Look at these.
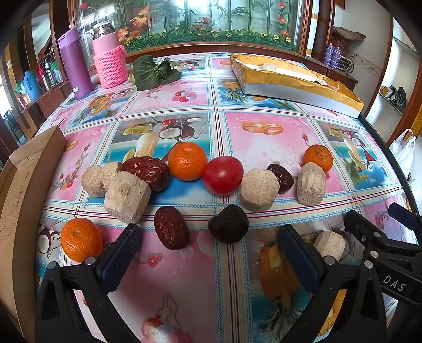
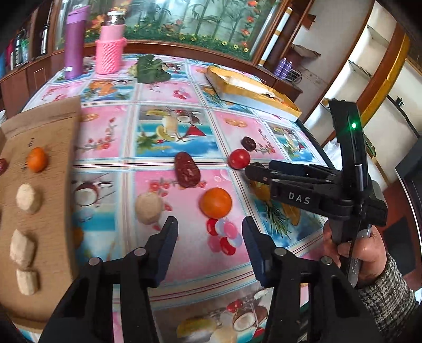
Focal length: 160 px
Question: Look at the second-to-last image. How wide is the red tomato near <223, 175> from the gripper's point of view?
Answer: 2.9 cm

